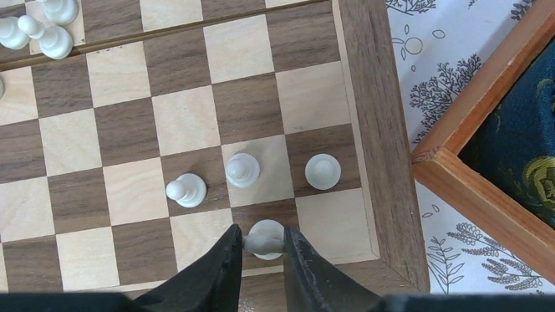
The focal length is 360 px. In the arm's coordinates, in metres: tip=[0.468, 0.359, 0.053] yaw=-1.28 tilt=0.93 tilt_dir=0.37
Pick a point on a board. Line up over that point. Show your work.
Board: pixel (116, 110)
Spot straight below the gripper: (268, 231)
Gap right in the image ≈ -0.075 m
Gap up in the image ≈ 0.059 m
Image right, in the arm's axes = (cos(yaw), sin(yaw)) = (cos(-1.28), sin(-1.28)) = (0.287, -0.958)
Image up, in the arm's axes = (-sin(yaw), cos(yaw)) = (0.958, 0.287)
Move = gap right * image right + gap up * image up = -0.075 * (0.287, -0.958) + 0.059 * (0.958, 0.287) = (0.035, 0.089) m
New position = tip + move = (0.468, 0.359) + (0.035, 0.089) = (0.503, 0.448) m
Length of the move = sqrt(0.035^2 + 0.089^2) = 0.096 m
Lined up already (within 0.02 m)? 0.096 >= 0.02, so no
